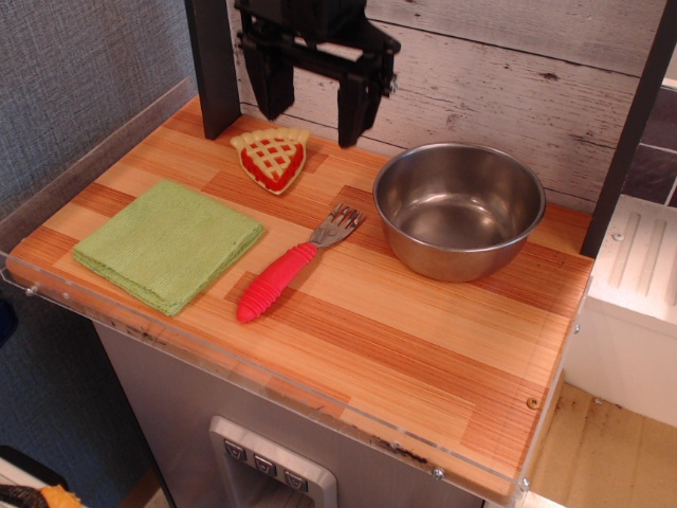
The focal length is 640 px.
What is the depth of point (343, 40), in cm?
33.7
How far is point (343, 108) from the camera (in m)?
0.359
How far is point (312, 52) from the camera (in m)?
0.364
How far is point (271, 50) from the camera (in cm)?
37.2
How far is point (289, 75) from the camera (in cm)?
40.0
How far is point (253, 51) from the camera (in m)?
0.367
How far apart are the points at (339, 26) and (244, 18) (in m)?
0.060
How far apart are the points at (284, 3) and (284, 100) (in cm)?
7.6
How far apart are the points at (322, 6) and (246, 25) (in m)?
0.064
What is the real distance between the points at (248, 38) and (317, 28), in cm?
5.2
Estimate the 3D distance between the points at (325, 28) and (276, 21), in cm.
3.2
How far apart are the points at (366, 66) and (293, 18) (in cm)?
4.6
